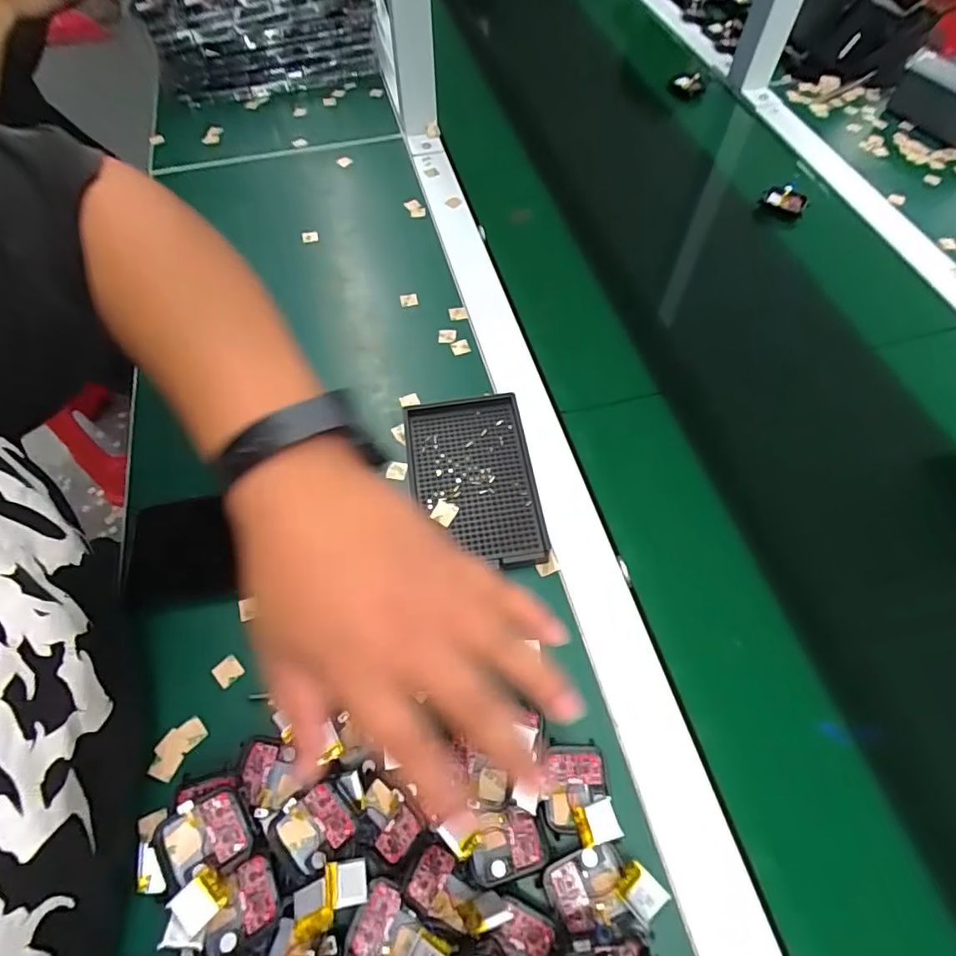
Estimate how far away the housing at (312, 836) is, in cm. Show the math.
Opposite edges: (278, 860), (345, 800)
Actual size ≈ 4.7 cm
Apparent size = √((345 − 278)² + (860 − 800)²) = 90 px
Focal length ≈ 540 px
Depth = focal length × actual size / apparent size = 540 × 4.7 / 90 = 28.2 cm
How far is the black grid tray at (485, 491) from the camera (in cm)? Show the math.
Opposite edges: (462, 400), (502, 569)
Actual size ≈ 13.0 cm
Apparent size = √((502 − 462)² + (569 − 400)²) = 174 px
Depth = focal length × actual size / apparent size = 540 × 13.0 / 174 = 40.3 cm
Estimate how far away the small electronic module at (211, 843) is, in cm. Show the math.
Opposite edges: (157, 857), (247, 813)
Actual size ≈ 5.1 cm
Apparent size = √((247 − 157)² + (857 − 813)²) = 100 px
Depth = focal length × actual size / apparent size = 540 × 5.1 / 100 = 27.5 cm
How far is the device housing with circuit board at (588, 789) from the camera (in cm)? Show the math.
Opposite edges: (584, 745), (584, 846)
Actual size ≈ 5.6 cm
Apparent size = 846 − 745 = 101 px
Depth = focal length × actual size / apparent size = 540 × 5.6 / 101 = 29.9 cm
